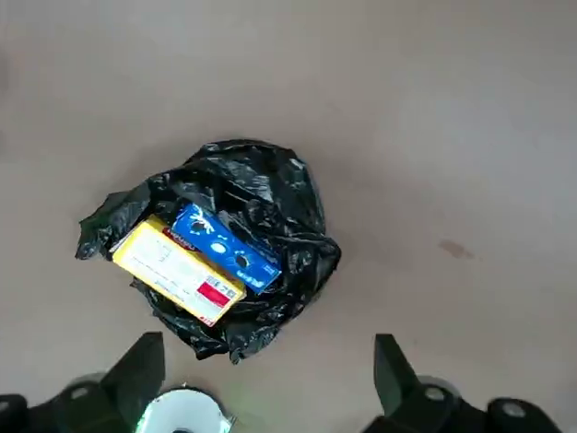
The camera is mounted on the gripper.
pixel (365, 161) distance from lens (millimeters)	582
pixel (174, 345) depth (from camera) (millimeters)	675
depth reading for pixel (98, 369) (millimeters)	683
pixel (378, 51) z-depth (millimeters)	528
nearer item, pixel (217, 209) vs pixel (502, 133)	pixel (217, 209)
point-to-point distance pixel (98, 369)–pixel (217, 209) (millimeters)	460
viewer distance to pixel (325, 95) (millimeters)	543
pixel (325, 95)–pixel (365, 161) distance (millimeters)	123
